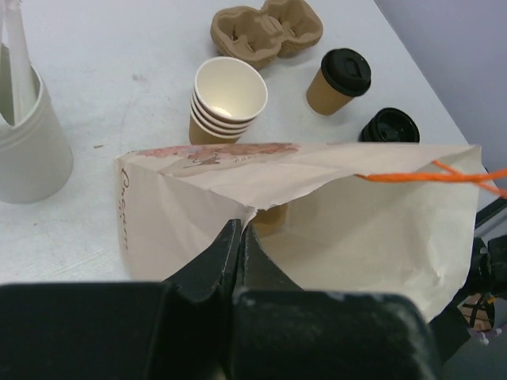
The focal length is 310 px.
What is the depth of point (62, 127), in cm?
41.3
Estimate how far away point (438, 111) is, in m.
0.681
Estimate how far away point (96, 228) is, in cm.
38.4
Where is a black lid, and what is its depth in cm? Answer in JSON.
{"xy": [345, 70], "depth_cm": 47.4}
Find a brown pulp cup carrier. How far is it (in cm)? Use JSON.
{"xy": [257, 41], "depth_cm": 53.4}
